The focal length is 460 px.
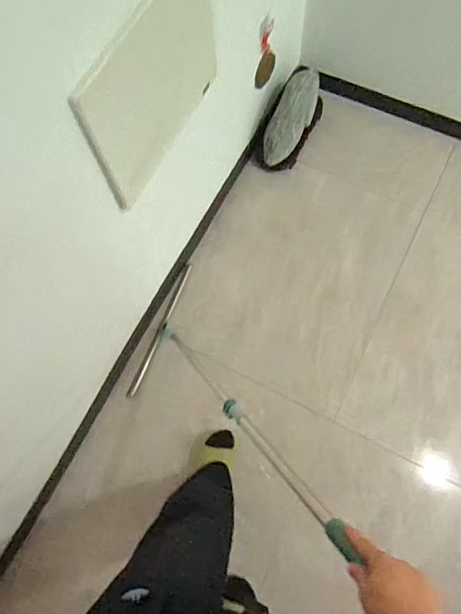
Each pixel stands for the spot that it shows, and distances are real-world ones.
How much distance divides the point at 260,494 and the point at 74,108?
1043 millimetres

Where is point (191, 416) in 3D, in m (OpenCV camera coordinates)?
(-0.118, 0.334, 1.387)

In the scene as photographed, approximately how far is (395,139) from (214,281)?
0.829 metres

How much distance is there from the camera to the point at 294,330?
56.11 inches

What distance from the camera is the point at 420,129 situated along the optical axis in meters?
1.652

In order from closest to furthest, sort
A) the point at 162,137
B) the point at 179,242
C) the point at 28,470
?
the point at 162,137 < the point at 28,470 < the point at 179,242

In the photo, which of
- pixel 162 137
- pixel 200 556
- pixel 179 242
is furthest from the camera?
pixel 179 242

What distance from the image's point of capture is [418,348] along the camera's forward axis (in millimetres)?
1403

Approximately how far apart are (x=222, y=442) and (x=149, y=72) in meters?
0.954

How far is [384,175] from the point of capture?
1566mm

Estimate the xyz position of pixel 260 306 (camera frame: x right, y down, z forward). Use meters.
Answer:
(0.096, -0.001, 1.460)

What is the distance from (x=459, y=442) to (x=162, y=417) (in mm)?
870

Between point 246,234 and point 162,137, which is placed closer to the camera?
point 162,137

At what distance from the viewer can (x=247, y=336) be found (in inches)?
56.63

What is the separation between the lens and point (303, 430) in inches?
53.24

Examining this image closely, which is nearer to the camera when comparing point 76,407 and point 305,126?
point 76,407

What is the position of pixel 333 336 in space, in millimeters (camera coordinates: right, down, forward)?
(319, 92, 1409)

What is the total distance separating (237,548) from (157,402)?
0.464 metres

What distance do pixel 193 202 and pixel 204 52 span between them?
480mm

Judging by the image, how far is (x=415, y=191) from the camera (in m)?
1.560

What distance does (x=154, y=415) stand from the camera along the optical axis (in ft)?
4.552

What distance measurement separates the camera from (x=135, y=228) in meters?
1.251
